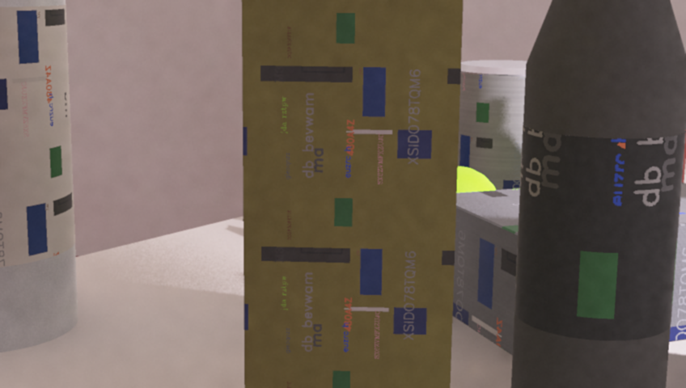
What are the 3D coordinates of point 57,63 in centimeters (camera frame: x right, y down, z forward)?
(-13.1, -6.0, 49.2)

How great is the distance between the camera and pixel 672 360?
1.606ft

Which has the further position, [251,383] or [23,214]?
[23,214]

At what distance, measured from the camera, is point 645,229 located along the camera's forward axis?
388 mm

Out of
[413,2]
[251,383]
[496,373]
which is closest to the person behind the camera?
[413,2]

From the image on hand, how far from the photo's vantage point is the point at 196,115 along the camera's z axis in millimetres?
3993

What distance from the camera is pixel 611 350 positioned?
0.395 metres

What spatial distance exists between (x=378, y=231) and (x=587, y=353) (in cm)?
10.7

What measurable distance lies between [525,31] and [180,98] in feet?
4.200

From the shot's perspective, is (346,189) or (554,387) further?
(554,387)

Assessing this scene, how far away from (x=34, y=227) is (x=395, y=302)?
21.4 centimetres

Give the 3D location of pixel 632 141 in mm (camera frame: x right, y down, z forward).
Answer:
(102, -18, 380)

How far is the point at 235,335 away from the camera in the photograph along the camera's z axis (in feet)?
1.690

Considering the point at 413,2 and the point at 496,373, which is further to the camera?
the point at 496,373

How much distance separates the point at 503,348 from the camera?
49.9 cm

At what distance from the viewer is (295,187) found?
33.9cm

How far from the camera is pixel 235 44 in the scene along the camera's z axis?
12.830 ft

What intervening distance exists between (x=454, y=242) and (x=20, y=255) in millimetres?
233

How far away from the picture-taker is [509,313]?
0.492 metres

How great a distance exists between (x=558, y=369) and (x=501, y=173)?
335 mm

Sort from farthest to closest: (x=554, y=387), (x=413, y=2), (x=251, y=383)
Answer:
1. (x=554, y=387)
2. (x=251, y=383)
3. (x=413, y=2)

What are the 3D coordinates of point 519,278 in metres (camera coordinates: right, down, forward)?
(0.068, 0.033, 0.416)

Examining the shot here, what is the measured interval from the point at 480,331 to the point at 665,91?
0.179 metres
